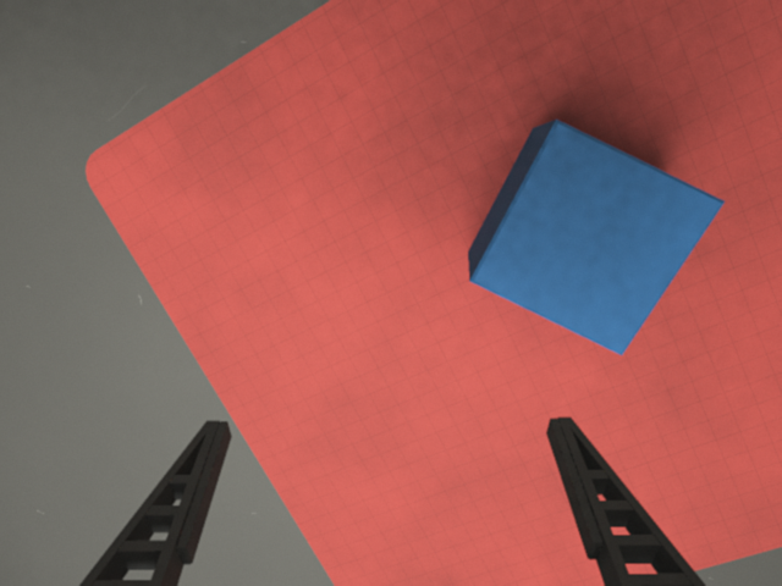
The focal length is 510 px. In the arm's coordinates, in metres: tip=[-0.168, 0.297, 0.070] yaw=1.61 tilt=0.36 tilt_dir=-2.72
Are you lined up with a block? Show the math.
Block: pixel (588, 235)
Spot straight below the gripper: (428, 277)
Offset right in the picture ≈ 0.051 m
Offset up in the picture ≈ 0.026 m
Picture right, in the arm's axes = (cos(yaw), sin(yaw)) = (cos(1.61), sin(1.61)) = (-0.039, 0.999)
Picture up, in the arm's axes = (-sin(yaw), cos(yaw)) = (-0.999, -0.039)
Move = offset right · picture right + offset up · picture up = 0.051 · (-0.039, 0.999) + 0.026 · (-0.999, -0.039) = (-0.028, 0.050) m
Goal = tip + move = (-0.168, 0.297) + (-0.028, 0.050) = (-0.196, 0.347) m
Length of the move = √((-0.028)² + 0.050²) = 0.057 m
Lined up (within 0.02 m)? 0.057 ≥ 0.02, so no
